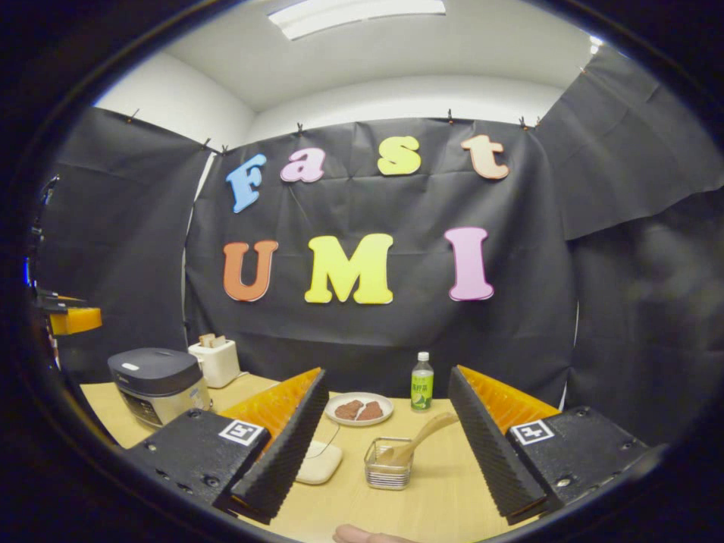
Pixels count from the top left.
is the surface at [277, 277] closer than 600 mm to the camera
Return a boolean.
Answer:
False
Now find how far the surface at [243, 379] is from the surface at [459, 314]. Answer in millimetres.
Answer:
Approx. 844 mm
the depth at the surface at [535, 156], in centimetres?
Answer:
Approx. 76.3 cm
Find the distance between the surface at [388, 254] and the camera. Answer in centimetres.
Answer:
Approx. 89.7 cm
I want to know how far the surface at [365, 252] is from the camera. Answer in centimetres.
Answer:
Approx. 91.7 cm
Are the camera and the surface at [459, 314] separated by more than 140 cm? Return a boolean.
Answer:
False
